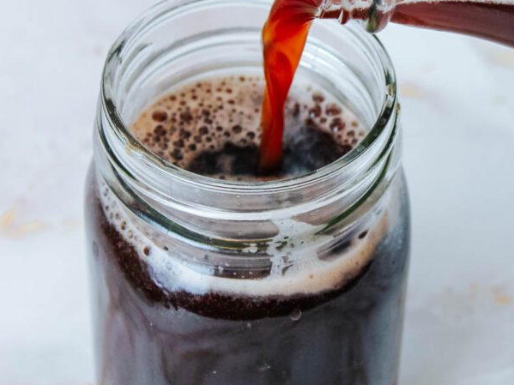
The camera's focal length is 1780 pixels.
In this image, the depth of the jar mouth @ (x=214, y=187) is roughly 0.40 meters.
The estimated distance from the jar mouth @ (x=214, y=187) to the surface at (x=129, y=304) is 0.05 meters.
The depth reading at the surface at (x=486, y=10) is 0.40 meters.
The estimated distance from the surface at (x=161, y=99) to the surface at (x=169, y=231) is 0.07 meters.
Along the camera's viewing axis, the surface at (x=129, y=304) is 0.44 meters out.
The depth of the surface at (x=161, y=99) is 0.48 meters.
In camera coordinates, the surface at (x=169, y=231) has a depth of 0.42 meters.
